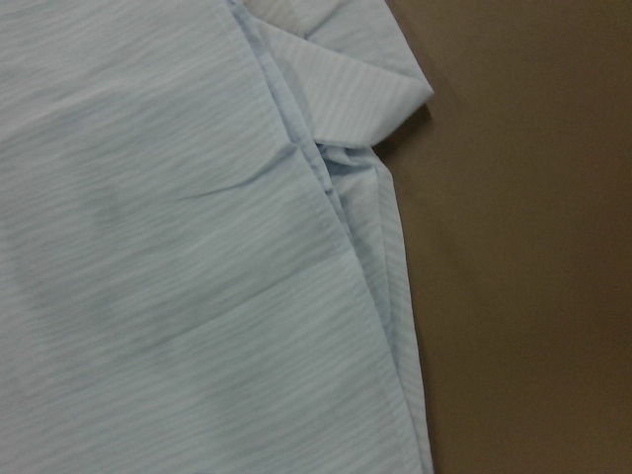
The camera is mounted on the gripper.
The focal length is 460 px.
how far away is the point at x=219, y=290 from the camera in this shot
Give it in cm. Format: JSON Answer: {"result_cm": 21.9}
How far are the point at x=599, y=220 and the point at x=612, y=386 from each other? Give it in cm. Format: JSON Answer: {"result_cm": 7.2}
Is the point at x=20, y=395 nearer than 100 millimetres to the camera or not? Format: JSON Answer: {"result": false}
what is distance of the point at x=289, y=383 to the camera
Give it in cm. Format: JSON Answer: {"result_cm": 21.0}
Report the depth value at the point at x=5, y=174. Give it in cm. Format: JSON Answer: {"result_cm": 24.3}
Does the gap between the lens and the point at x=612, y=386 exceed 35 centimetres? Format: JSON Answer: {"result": false}
